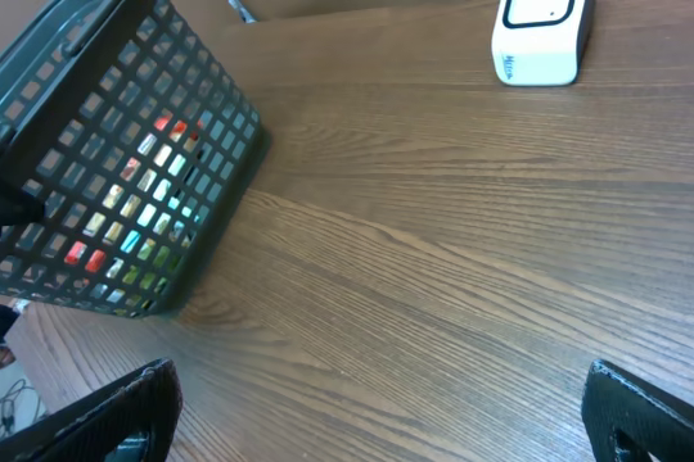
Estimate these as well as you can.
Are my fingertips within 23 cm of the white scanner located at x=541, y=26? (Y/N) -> N.
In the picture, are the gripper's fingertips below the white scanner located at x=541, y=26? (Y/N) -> Y.
